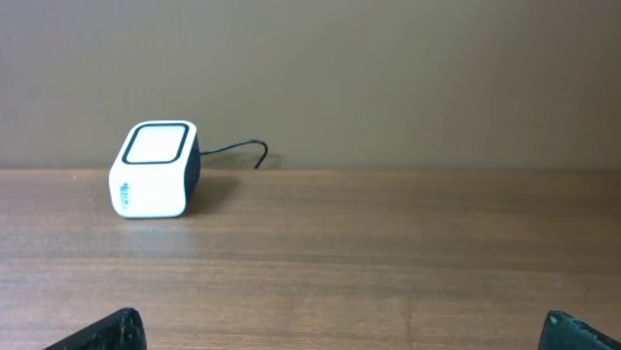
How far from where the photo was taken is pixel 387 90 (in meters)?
0.586

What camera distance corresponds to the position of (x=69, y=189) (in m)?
0.598

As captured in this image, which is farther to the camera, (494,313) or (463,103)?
(463,103)

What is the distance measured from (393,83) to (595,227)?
12.39 inches

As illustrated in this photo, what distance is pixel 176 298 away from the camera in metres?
0.382

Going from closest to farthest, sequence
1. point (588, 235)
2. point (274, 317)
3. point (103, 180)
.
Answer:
point (274, 317) → point (588, 235) → point (103, 180)

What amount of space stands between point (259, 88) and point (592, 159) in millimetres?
517

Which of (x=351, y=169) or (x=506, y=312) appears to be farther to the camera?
(x=351, y=169)

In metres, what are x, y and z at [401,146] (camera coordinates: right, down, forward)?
(0.140, -0.044, 0.620)

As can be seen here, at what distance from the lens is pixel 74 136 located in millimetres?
664

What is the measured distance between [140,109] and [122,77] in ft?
0.164

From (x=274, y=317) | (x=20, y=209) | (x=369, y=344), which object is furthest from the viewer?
(x=20, y=209)

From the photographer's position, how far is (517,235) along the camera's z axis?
445 millimetres

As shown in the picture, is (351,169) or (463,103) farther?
(351,169)

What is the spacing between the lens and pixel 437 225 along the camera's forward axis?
472mm

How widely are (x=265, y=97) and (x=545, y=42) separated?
39.8cm

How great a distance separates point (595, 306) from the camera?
34.0 centimetres

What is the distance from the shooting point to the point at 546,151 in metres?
0.600

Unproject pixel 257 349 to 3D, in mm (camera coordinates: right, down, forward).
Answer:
(-40, 136, 322)

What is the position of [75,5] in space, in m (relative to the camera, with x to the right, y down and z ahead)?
(-0.315, -0.229, 0.578)

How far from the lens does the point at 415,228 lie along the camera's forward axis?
1.529ft

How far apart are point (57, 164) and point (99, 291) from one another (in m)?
0.379

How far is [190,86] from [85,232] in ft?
0.801
